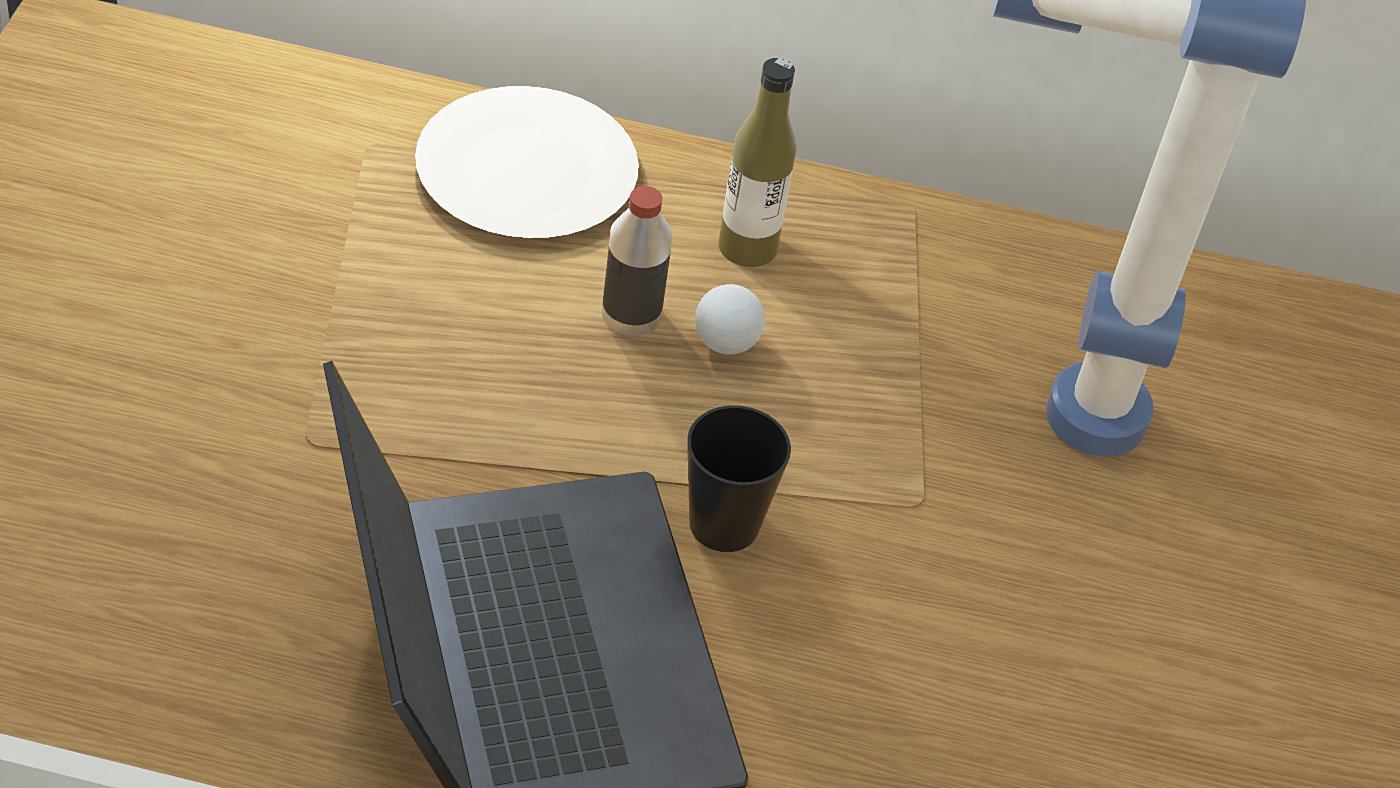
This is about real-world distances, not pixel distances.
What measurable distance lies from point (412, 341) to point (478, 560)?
0.275m

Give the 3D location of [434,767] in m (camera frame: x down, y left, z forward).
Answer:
(0.280, 0.199, 1.714)

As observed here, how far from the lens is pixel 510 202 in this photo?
7.498 ft

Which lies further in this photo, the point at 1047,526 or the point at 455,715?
the point at 1047,526

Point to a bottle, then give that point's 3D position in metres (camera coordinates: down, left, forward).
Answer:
[637,265], at (-0.119, 0.058, 2.116)

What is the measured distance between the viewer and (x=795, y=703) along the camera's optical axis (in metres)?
1.927

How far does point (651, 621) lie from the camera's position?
1.950 m

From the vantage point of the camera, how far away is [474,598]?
76.56 inches

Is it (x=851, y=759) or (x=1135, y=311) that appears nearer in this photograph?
(x=851, y=759)

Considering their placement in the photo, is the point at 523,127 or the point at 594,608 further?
the point at 523,127

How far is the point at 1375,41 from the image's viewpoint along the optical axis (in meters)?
2.402

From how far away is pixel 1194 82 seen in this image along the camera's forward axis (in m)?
1.839

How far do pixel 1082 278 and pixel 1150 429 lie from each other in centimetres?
20.3

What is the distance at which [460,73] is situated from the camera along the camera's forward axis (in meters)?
2.701

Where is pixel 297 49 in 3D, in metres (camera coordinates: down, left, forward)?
(-0.364, 0.426, 2.414)

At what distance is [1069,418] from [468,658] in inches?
24.37

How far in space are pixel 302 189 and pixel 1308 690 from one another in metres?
1.074

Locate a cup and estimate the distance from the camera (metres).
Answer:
(736, 458), 2.033 metres

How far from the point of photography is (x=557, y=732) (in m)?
1.864
